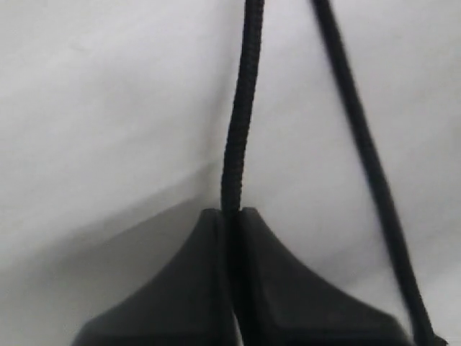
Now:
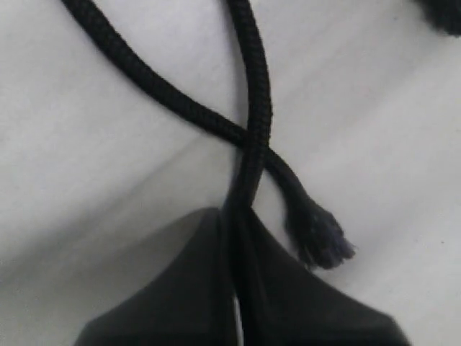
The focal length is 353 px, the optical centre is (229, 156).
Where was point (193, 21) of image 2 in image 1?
out of view
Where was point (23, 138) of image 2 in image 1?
[422, 160]
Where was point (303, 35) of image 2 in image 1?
out of view
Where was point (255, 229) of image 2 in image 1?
on the gripper
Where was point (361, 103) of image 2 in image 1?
out of view
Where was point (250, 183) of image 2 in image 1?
moved
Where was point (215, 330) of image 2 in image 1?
on the gripper
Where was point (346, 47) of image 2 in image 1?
out of view
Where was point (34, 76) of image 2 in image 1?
[440, 123]
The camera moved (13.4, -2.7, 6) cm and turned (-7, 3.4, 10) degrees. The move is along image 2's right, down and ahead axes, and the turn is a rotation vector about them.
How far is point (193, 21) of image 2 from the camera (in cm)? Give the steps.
Match in image 1: out of view, so can't triangulate
Depth by eye: about 10.9 cm
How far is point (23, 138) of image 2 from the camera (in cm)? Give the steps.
Match in image 1: (422, 160)
Lens distortion: small
Corrected for the turn = (422, 160) rotated by (7, -3.4, -10) degrees = (392, 86)
Parallax in x = 392 - 23 = 369 px
Pixels from centre = 392 - 229 = 163 px
Depth = (focal length * move right - pixels from centre * move ahead) / parallax = (353 * 13.4 - 163 * 6) / 369 = (4730.2 - 978) / 369 = 3752.2 / 369 = 10.2 cm
